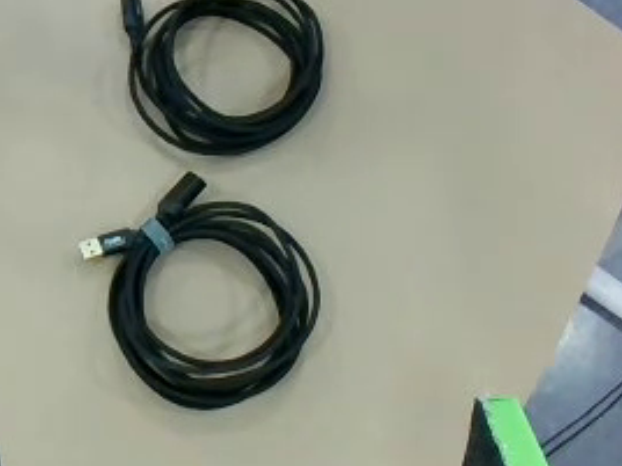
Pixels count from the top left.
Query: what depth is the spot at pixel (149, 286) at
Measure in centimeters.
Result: Approximately 51.5 cm.
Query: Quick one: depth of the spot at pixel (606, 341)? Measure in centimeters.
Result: 154.8 cm.
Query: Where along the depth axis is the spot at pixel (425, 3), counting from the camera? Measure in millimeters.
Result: Close to 616 mm.
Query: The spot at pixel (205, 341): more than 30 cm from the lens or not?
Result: Yes
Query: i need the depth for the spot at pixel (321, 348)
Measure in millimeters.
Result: Around 524 mm.
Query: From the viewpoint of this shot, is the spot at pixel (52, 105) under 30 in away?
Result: Yes
